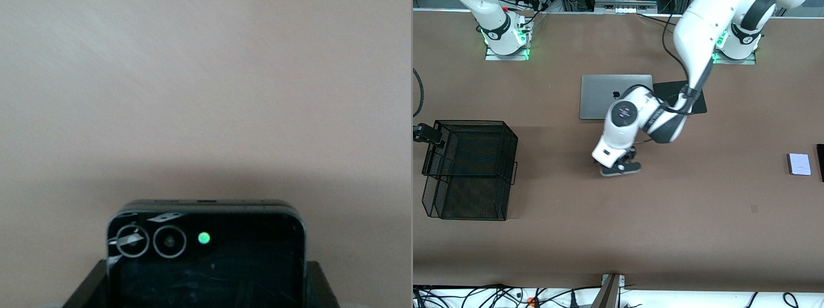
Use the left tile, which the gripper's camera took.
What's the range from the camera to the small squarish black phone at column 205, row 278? 5.4in
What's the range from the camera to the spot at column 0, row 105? 8.4in
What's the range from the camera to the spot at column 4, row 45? 8.3in
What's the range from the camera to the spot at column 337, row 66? 8.6in
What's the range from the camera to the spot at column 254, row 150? 8.7in
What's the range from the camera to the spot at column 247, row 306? 5.4in
